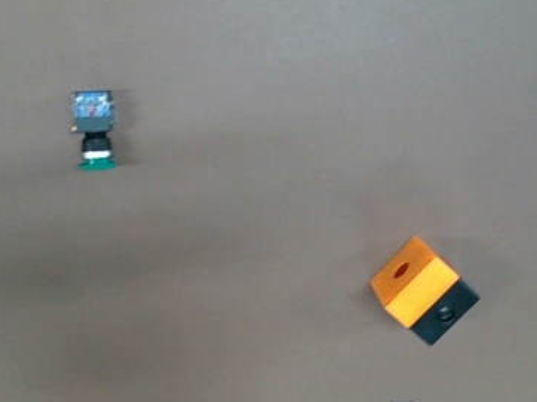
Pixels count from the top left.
Which way would a fan aimed from the green button @ (94, 128) at the orange cube @ (422, 290) push the air, left or right as seen by the camera? right
If the orange cube @ (422, 290) were stacked directly on top of the green button @ (94, 128), which way would the orange cube @ (422, 290) have to shift sideways in the image: right or left? left
